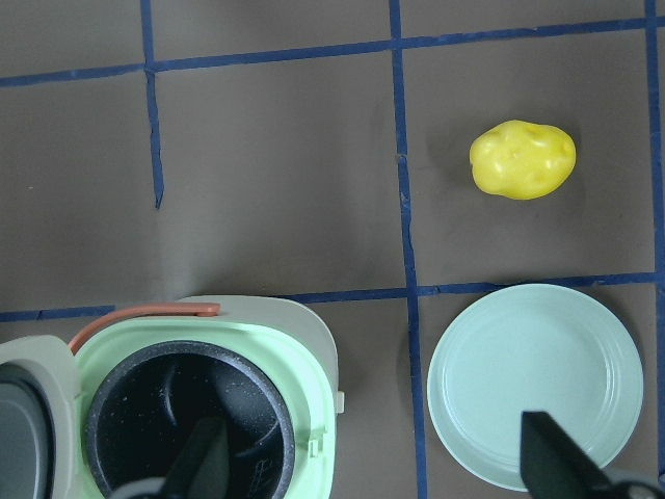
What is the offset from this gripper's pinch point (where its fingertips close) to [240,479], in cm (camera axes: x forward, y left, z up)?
(19.3, 8.3, -11.2)

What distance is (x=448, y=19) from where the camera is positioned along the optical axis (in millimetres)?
459

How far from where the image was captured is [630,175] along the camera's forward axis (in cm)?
45.8

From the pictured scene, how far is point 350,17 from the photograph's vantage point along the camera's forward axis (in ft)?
1.522

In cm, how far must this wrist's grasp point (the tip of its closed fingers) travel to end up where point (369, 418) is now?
34.8

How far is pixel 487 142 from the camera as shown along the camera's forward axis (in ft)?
1.387

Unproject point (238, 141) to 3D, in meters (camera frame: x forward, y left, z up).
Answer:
(0.478, 0.100, 0.104)

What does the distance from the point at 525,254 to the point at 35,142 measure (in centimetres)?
50.5

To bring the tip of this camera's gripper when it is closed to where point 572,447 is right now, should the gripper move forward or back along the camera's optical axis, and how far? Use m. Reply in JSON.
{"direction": "back", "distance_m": 0.036}

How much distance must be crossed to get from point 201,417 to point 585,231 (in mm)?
392

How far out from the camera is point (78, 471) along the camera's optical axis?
0.314 metres

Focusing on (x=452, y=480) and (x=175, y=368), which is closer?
(x=175, y=368)

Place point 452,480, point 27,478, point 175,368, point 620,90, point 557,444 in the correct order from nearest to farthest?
1. point 557,444
2. point 27,478
3. point 175,368
4. point 620,90
5. point 452,480

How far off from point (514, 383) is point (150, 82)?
0.468 meters

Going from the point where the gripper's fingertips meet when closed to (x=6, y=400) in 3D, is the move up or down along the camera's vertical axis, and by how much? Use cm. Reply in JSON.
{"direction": "down", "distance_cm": 2.9}

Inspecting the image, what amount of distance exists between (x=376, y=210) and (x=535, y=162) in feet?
0.492

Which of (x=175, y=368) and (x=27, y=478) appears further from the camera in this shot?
(x=175, y=368)

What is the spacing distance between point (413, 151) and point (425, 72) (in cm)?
7.6

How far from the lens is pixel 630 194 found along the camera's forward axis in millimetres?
459

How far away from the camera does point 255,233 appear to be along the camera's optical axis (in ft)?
1.582

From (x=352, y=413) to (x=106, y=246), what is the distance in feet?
0.995

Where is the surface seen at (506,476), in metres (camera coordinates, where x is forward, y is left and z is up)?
(0.467, -0.163, -0.224)

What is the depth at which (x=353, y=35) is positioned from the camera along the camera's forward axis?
1.525 ft

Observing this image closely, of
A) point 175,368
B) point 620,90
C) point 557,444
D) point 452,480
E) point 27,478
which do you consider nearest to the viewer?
point 557,444

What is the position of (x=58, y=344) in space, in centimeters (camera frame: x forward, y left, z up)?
(30.5, 17.8, -6.3)

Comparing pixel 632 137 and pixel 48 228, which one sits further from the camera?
pixel 48 228

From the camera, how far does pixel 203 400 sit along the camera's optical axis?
0.400 metres
